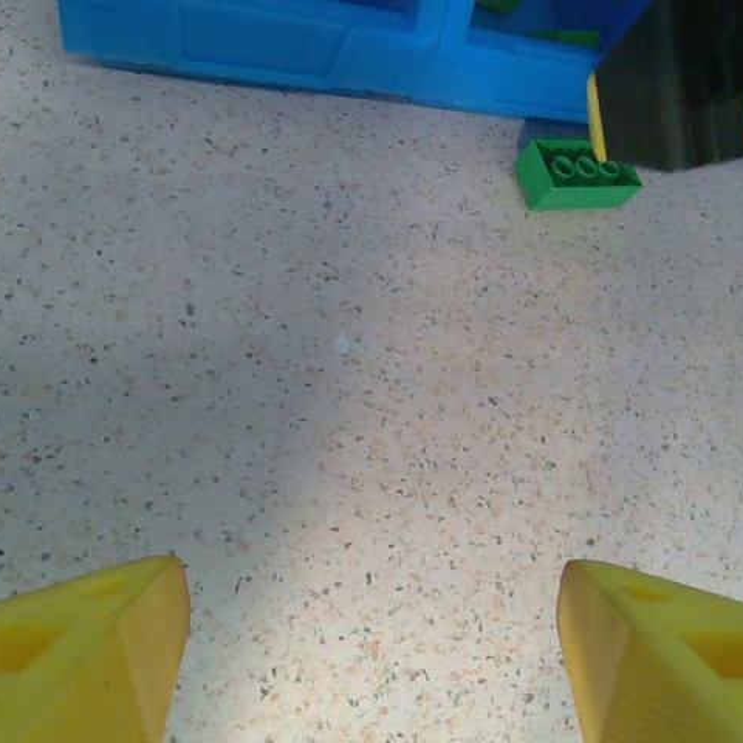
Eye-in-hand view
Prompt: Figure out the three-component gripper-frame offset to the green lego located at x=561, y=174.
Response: Right by 3.8 in, up by 0.9 in and forward by 10.1 in

